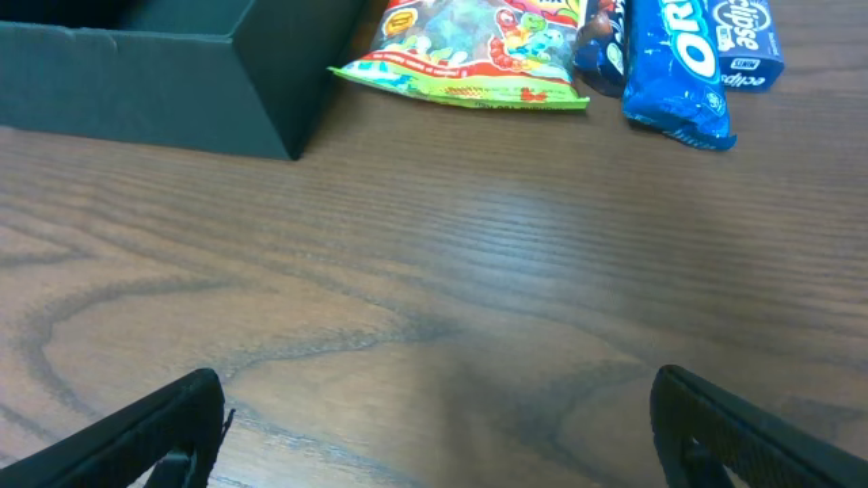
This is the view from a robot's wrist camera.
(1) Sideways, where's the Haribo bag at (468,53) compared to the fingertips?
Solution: Probably 0.8 in to the right.
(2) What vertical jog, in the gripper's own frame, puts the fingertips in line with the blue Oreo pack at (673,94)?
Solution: It's 1.9 in up.
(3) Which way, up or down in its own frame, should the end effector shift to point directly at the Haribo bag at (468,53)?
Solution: Go up.
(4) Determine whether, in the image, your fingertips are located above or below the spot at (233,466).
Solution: In the image, the fingertips are above the spot at (233,466).
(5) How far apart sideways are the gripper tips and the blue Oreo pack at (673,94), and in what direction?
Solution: 4.7 in to the right, roughly.
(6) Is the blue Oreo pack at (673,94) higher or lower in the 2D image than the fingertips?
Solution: The blue Oreo pack at (673,94) is higher in the 2D image.
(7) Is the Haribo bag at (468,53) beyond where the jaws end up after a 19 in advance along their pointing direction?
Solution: No.
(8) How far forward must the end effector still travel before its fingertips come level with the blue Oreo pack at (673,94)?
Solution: 6.2 in more.
